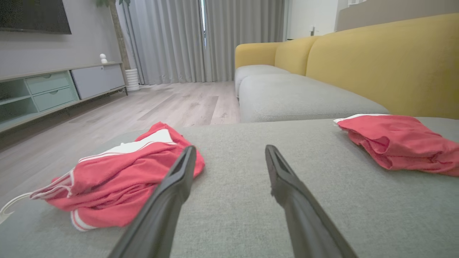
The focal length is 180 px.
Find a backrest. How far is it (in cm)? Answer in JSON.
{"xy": [389, 61], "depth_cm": 71.1}
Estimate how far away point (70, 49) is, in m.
2.069
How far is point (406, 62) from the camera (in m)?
0.635
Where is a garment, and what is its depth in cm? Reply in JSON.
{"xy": [104, 190], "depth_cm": 19.9}
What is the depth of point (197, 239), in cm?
18.7
